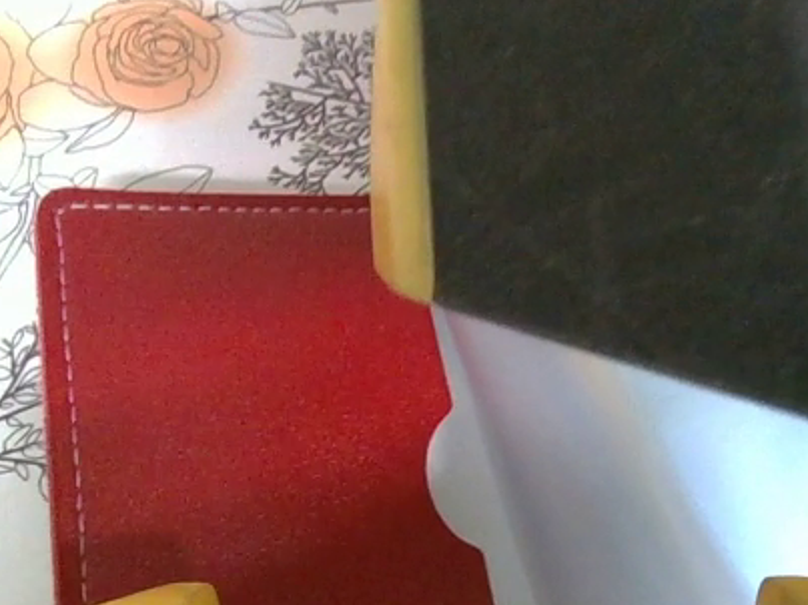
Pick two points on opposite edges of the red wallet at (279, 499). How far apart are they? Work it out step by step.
Physical span ≈ 5.7 cm
Edge pixels: (52, 512), (429, 491)
Apparent span = sqrt((429 - 52)^2 + (512 - 491)^2) = 378 px
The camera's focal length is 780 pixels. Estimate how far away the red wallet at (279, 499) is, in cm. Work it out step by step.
Distance from the camera = focal length * physical span / apparent span = 780 * 5.7 / 378 = 11.8 cm
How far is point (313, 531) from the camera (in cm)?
12.0
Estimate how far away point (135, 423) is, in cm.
12.0
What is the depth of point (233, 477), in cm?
12.0
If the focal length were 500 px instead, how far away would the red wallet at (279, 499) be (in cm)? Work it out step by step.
Distance from the camera = focal length * physical span / apparent span = 500 * 5.7 / 378 = 7.5 cm
